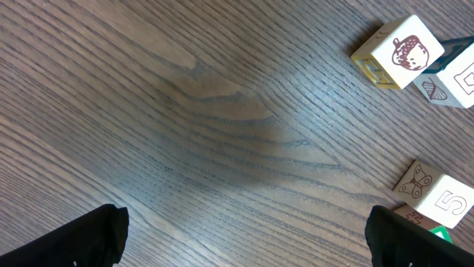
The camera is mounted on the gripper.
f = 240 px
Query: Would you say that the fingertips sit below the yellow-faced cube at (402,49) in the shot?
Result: Yes.
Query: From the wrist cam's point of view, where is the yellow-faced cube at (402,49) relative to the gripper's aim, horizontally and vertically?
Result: 9.5 cm right / 5.6 cm up.
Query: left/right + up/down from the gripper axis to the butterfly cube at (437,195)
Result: 13.3 cm right / 3.4 cm down.
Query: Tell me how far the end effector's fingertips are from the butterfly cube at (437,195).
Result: 14.8 cm.
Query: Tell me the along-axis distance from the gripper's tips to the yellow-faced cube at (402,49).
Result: 7.5 cm.
